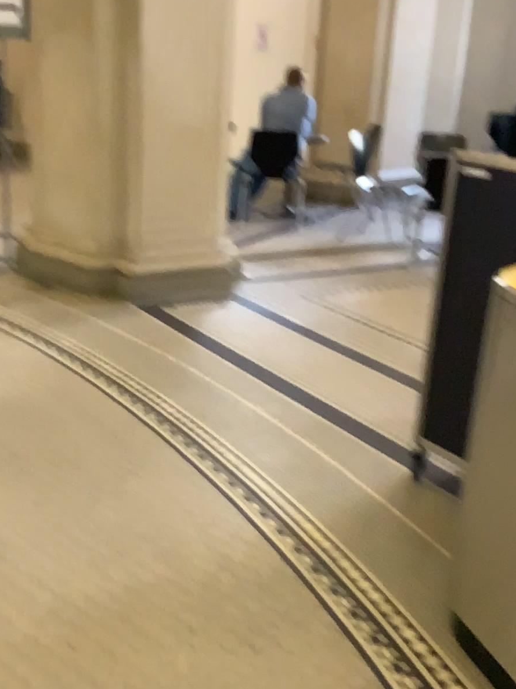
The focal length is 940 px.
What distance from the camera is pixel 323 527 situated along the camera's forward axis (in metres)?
3.09

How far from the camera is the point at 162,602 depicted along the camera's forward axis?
103 inches

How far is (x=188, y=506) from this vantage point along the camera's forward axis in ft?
10.5

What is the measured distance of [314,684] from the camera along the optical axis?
7.56ft

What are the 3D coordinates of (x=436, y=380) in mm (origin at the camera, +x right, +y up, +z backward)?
(633, -126, -3313)

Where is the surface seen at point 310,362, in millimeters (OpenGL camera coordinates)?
(260, -91, -4661)

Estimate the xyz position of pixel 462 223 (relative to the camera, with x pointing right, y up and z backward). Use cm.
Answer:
(67, 40, -309)

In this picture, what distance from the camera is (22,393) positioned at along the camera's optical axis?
4063 millimetres

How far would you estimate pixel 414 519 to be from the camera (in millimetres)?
3195

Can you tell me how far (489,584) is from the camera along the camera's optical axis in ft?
7.66

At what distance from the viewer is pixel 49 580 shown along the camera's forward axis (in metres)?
2.68

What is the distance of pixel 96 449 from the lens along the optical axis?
140 inches

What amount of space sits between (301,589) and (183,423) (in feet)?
4.17
